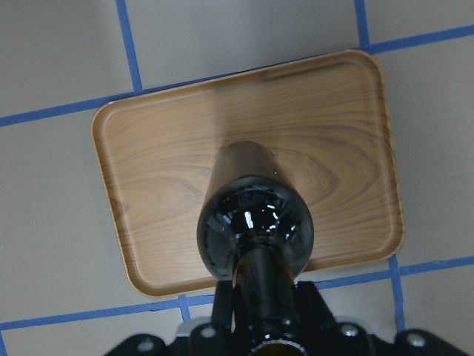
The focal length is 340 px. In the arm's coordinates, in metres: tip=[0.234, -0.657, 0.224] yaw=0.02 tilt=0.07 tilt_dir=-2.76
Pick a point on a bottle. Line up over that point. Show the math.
Bottle: pixel (256, 231)
Spot straight below the gripper: (263, 204)
Error right in the image ≈ -0.005 m
Error up in the image ≈ 0.026 m (measured in the arm's xy plane; from this camera angle, the point appears below the landing spot)
Image right, in the arm's axes = (cos(yaw), sin(yaw)) = (cos(0.02), sin(0.02)) = (1.000, 0.020)
Image up, in the arm's axes = (-sin(yaw), cos(yaw)) = (-0.020, 1.000)
Move = error right · image right + error up · image up = -0.005 · (1.000, 0.020) + 0.026 · (-0.020, 1.000) = (-0.006, 0.026) m
Target = tip + move = (0.234, -0.657) + (-0.006, 0.026) = (0.228, -0.631) m
Distance to move = √((-0.006)² + 0.026²) = 0.027 m
Already lined up (within 0.02 m)? 0.027 ≥ 0.02, so no
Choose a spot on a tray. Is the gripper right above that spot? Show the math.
Tray: pixel (164, 148)
Spot straight below the gripper: (263, 204)
Error right in the image ≈ -0.110 m
Error up in the image ≈ 0.062 m
Image right, in the arm's axes = (cos(yaw), sin(yaw)) = (cos(0.02), sin(0.02)) = (1.000, 0.020)
Image up, in the arm's axes = (-sin(yaw), cos(yaw)) = (-0.020, 1.000)
Move = error right · image right + error up · image up = -0.110 · (1.000, 0.020) + 0.062 · (-0.020, 1.000) = (-0.111, 0.060) m
Target = tip + move = (0.234, -0.657) + (-0.111, 0.060) = (0.123, -0.597) m
Distance to move = √((-0.111)² + 0.060²) = 0.126 m
Lined up (within 0.02 m)? 0.126 ≥ 0.02, so no
